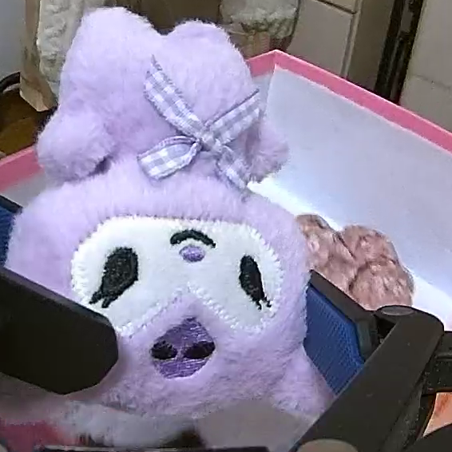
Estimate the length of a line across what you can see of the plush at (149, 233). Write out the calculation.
True size ≈ 6.6 cm
Edges: (21, 211), (307, 261)
Apparent size = √((307 - 21)² + (261 - 211)²) = 290 px
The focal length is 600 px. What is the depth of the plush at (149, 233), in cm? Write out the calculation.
Distance = focal length · true size / apparent size = 600 · 6.6 / 290 = 13.7 cm
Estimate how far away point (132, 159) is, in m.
0.130
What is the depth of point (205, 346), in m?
0.128
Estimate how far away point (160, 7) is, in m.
1.488
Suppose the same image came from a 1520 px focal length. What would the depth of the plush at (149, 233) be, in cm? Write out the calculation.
Distance = focal length · true size / apparent size = 1520 · 6.6 / 290 = 34.6 cm
